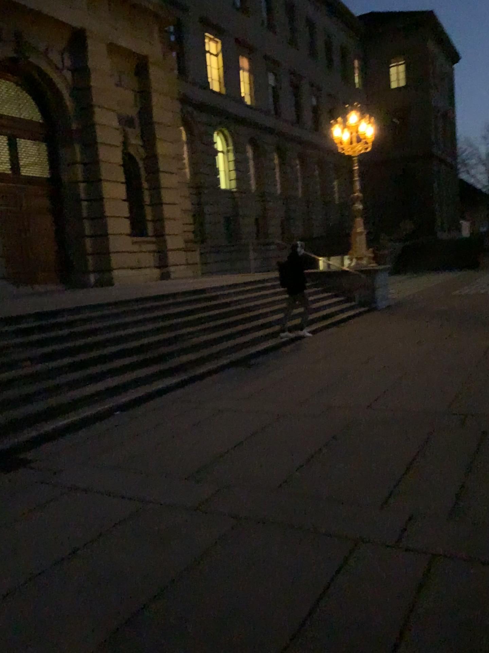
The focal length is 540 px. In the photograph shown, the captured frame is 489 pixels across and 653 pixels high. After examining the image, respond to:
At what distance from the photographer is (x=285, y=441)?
4676 millimetres

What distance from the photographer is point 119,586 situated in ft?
8.95

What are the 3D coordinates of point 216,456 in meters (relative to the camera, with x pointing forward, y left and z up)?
(4.45, 0.22, -1.12)

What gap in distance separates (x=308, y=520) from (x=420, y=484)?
2.85ft

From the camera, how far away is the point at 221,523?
10.8 feet

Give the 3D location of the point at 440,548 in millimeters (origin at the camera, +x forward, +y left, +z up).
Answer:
(2816, -1022, -1186)

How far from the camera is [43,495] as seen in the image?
399cm

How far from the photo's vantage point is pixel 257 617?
2404 millimetres

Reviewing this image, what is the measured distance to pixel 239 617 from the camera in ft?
7.91

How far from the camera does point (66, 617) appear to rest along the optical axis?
2.52 meters

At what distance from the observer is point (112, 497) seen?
12.6 feet

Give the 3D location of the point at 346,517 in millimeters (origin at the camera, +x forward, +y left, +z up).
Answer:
(3232, -613, -1179)

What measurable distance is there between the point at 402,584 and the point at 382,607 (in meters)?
0.20

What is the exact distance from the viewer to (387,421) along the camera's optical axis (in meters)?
4.95
